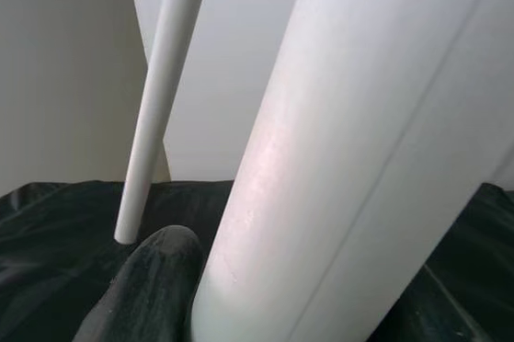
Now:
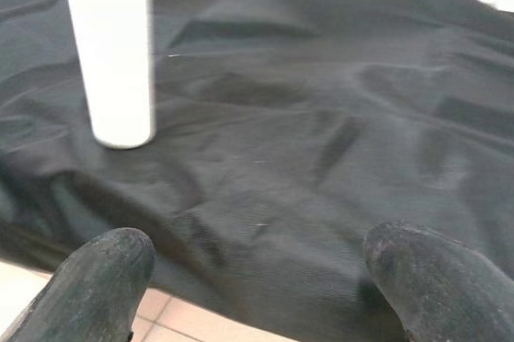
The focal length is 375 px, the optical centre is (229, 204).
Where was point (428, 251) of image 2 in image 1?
on the gripper
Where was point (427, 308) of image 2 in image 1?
on the gripper
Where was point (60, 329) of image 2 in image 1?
on the gripper
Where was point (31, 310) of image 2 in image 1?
on the gripper
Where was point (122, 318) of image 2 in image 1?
on the gripper
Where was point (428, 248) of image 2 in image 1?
on the gripper
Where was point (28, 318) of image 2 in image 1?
on the gripper
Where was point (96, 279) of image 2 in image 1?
on the gripper
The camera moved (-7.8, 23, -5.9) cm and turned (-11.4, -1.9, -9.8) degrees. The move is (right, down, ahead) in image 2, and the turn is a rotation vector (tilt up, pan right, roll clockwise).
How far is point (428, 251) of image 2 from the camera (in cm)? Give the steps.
Match in image 1: it moves with the camera, so can't triangulate
Depth by eye ≈ 7.6 cm
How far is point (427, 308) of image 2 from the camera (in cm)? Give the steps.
Match in image 1: it moves with the camera, so can't triangulate
Depth by eye ≈ 7.5 cm
